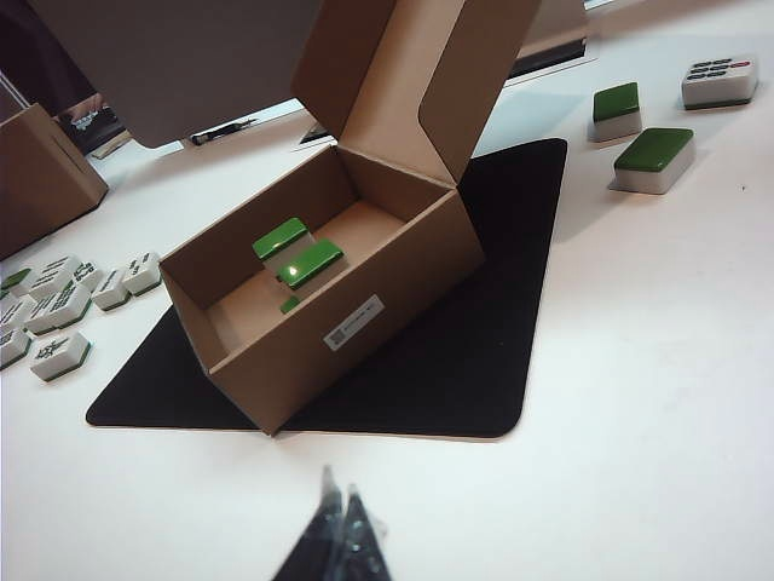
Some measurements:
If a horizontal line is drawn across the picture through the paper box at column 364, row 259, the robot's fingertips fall below it.
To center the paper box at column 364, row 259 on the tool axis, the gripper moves 0.013 m to the left and 0.074 m down.
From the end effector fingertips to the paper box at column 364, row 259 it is 0.237 m.
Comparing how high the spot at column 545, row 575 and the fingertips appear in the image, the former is lower.
